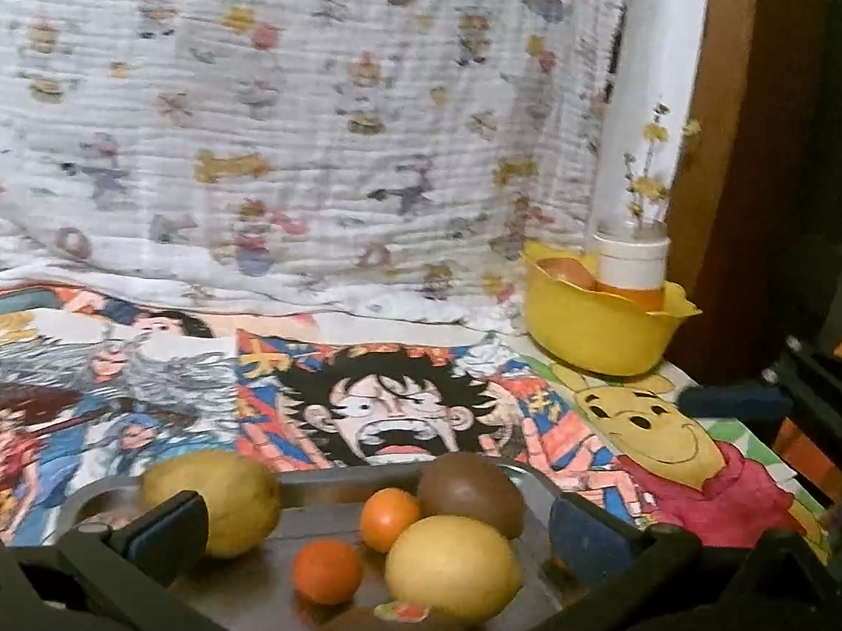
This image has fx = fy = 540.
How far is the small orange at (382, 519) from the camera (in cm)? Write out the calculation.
Actual size ≈ 3.6 cm
Endpoints: (362, 541), (408, 493)
Size in pixels = √((408 - 362)² + (541 - 493)²) = 66 px
Distance = focal length · actual size / size in pixels = 540 · 3.6 / 66 = 29.5 cm
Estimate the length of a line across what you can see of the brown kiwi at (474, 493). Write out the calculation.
Actual size ≈ 6.4 cm
Endpoints: (419, 478), (527, 508)
Size in pixels = √((527 - 419)² + (508 - 478)²) = 112 px
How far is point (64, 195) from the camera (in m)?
0.429
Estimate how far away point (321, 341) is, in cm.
52.3
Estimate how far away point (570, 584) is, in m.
0.275
